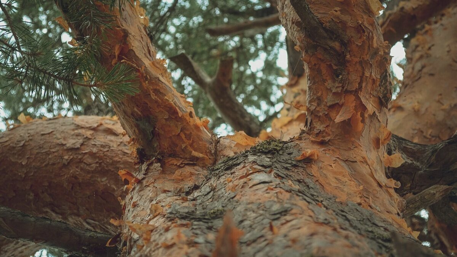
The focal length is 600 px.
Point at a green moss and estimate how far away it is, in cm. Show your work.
Position in the image: (268, 146)
Edges: (249, 150), (283, 143)
Size in pixels = sqrt((283 - 249)**2 + (150 - 143)**2) = 35 px
True size ~ 5.2 cm
Distance from the camera = focal length * true size / size in pixels = 600 * 5.2 / 35 = 89.1 cm
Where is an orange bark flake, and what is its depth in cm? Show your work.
Position in the image: (242, 138)
Edges: (226, 136), (255, 142)
Size in pixels = sqrt((255 - 226)**2 + (142 - 136)**2) = 30 px
True size ~ 4.8 cm
Distance from the camera = focal length * true size / size in pixels = 600 * 4.8 / 30 = 96.0 cm
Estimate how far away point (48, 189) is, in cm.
112.5
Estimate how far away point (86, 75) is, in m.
0.90
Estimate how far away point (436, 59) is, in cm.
142.3
